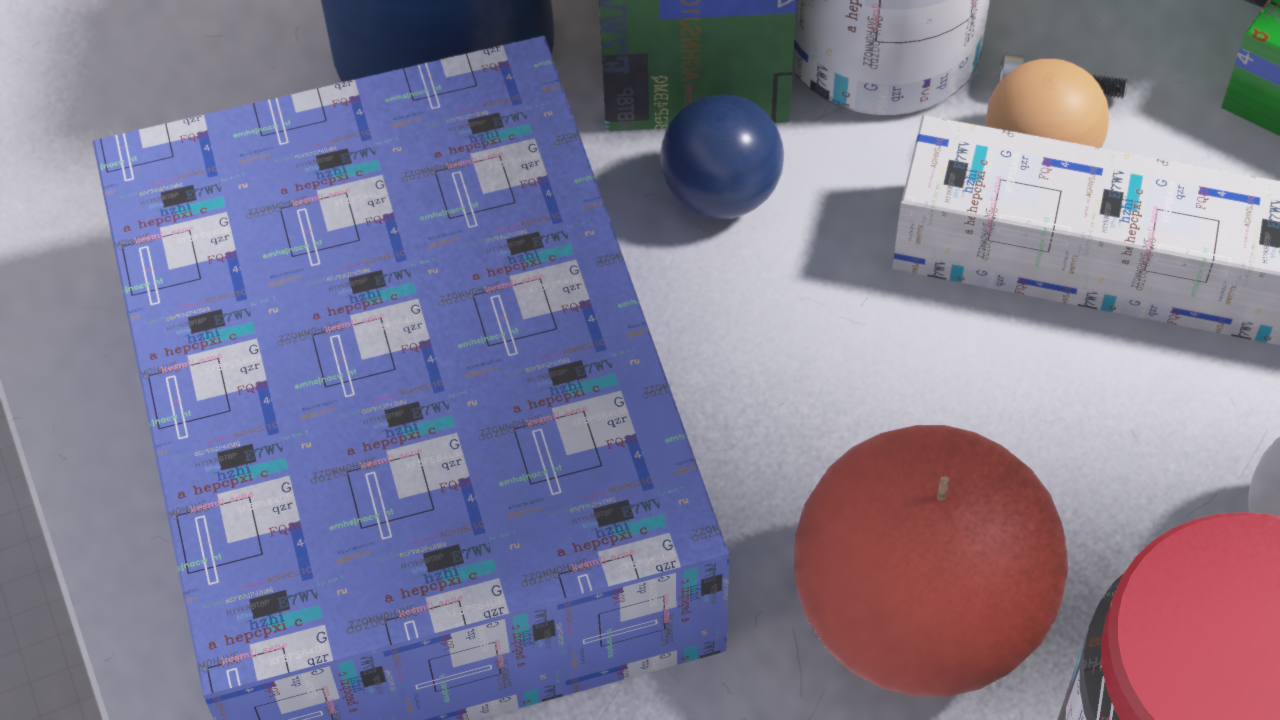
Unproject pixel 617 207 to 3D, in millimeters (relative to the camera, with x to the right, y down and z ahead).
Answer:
(-8, -54, 788)

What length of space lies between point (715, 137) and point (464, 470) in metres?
0.165

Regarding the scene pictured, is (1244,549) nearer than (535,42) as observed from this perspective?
Yes

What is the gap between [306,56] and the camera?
83.0 cm

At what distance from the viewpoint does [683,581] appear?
2.110 feet

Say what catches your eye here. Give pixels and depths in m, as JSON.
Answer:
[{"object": "ball", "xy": [722, 156], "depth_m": 0.751}]

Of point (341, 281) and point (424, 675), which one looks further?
point (341, 281)

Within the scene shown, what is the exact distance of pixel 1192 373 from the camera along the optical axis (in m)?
0.745

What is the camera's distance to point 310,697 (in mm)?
635

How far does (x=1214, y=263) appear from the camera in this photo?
723 millimetres

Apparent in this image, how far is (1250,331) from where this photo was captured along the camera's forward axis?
74.7 cm

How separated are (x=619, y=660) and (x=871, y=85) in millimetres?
240

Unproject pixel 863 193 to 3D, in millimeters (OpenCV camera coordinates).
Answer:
(80, -60, 789)

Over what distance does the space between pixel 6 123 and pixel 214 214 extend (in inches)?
5.93

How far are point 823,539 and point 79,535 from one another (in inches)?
9.75

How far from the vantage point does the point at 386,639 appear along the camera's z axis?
0.623 meters

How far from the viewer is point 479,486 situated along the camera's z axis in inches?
25.59

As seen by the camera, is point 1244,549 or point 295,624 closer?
point 1244,549
